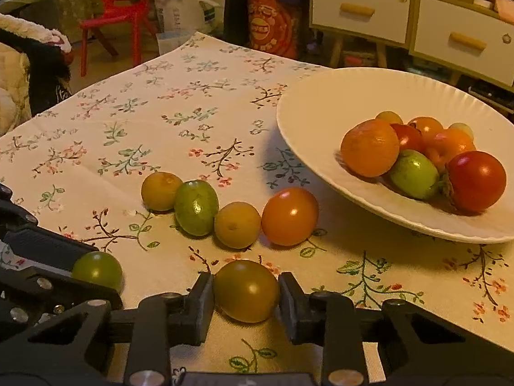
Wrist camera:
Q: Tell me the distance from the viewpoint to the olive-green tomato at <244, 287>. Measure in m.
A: It's about 0.137 metres away.
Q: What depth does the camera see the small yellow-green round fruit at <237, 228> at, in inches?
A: The depth is 7.1 inches.
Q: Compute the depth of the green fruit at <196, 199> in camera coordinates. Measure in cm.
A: 19.1 centimetres from the camera.
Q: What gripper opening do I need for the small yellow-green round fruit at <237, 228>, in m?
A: Just about 0.025 metres.
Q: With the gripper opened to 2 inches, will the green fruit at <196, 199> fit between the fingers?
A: Yes
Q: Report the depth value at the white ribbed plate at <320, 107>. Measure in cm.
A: Somewhere near 24.8 centimetres.
